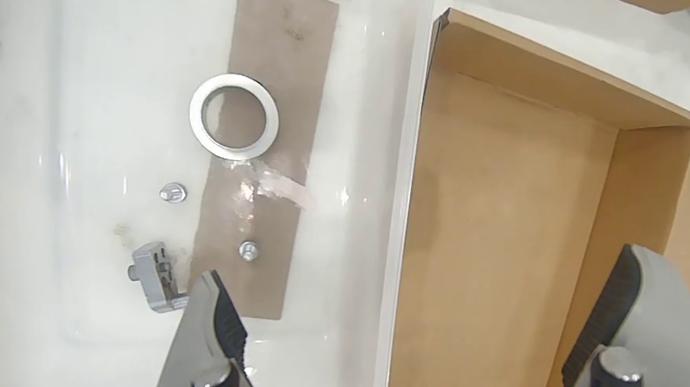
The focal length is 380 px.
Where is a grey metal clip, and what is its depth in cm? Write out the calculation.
Position in the image: (155, 272)
Edges: (140, 246), (169, 311)
Apparent size = √((169 − 140)² + (311 − 246)²) = 71 px
Real size ≈ 4.2 cm
Distance = focal length × real size / apparent size = 380 × 4.2 / 71 = 22.5 cm
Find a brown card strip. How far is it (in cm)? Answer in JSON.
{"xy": [271, 165], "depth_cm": 24.7}
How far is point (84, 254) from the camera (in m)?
0.22
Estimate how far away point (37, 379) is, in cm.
22.2
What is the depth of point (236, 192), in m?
0.24
